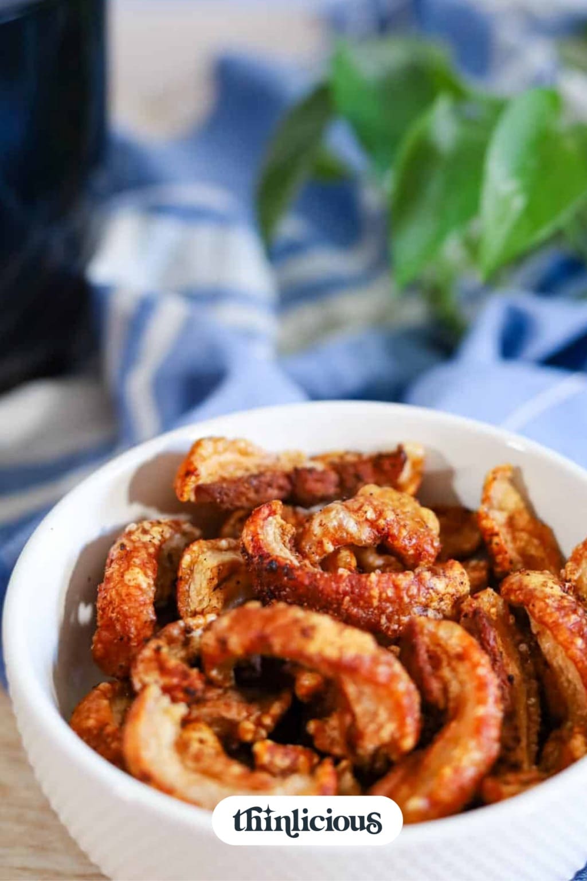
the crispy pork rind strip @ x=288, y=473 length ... 6 centimeters
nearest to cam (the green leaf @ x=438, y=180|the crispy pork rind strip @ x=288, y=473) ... the crispy pork rind strip
